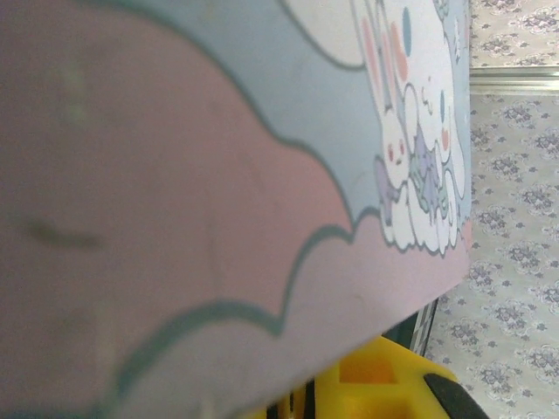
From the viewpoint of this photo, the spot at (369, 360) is 6.7 cm away.
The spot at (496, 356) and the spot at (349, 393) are 71.3 cm apart.
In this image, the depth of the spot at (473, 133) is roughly 74.1 cm.
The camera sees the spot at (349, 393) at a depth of 5.7 cm.
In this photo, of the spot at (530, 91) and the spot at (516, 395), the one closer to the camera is the spot at (516, 395).
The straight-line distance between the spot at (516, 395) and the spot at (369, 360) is 71.2 cm.
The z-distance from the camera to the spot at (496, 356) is 61.5 cm.
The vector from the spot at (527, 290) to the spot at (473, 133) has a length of 33.7 cm.
